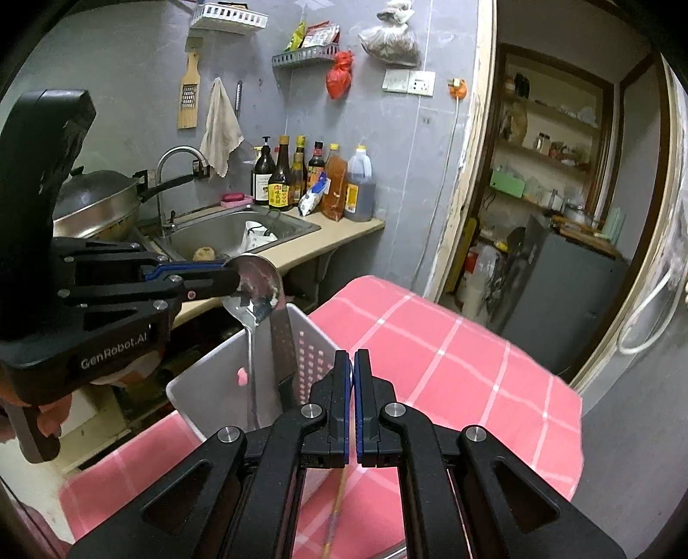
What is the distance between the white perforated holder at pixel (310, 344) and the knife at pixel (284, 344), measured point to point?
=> approx. 0.020 metres
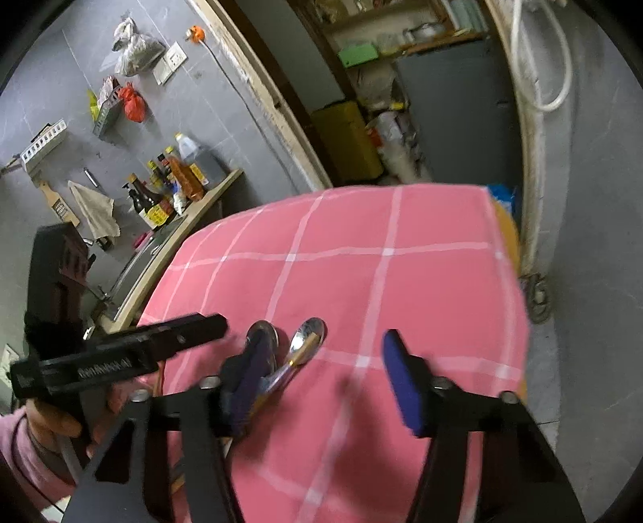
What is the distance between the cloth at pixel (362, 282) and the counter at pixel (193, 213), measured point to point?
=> approx. 0.678 metres
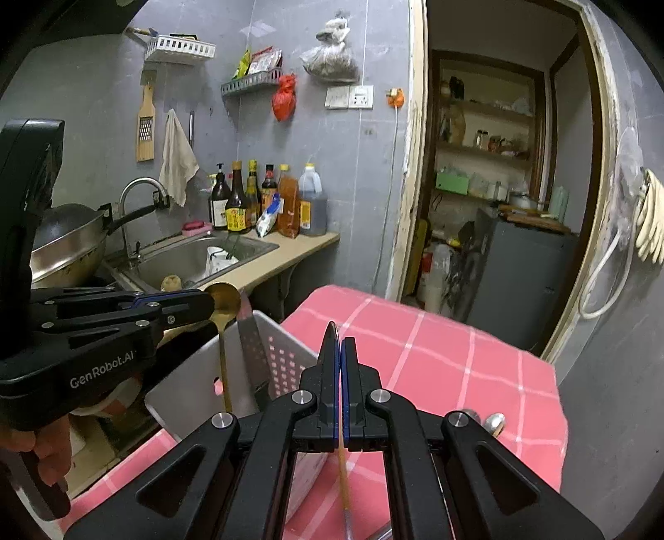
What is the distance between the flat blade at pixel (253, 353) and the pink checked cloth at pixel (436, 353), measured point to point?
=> approx. 0.289 metres
